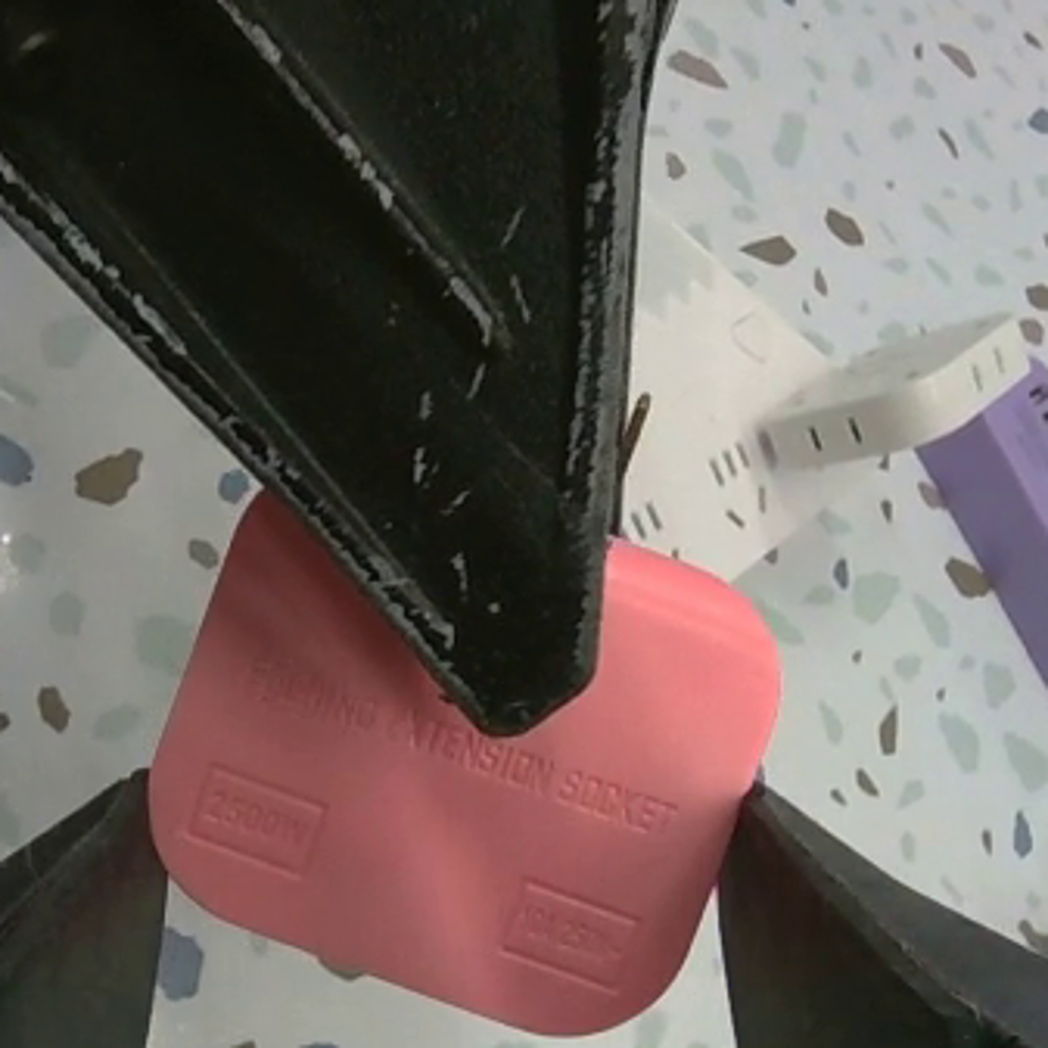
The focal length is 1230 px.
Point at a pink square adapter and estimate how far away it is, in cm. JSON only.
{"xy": [524, 878], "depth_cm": 13.6}
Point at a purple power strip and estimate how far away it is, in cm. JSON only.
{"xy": [1027, 489], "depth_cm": 41.4}
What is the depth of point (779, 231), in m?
0.437
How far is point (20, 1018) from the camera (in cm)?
9.4
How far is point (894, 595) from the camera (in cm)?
41.3
